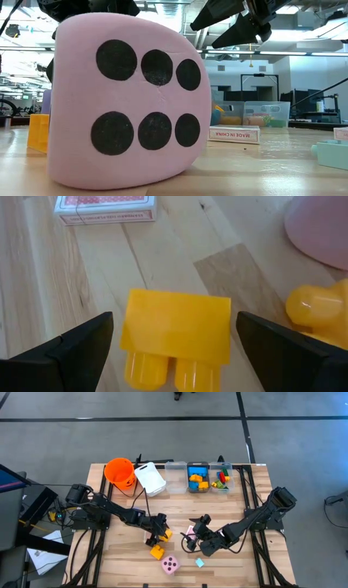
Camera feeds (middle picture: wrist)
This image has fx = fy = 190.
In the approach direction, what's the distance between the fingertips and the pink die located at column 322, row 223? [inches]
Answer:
1.2 inches
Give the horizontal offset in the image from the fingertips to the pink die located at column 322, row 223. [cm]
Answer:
9.2 centimeters to the right
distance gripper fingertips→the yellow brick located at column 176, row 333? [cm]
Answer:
0.8 centimeters
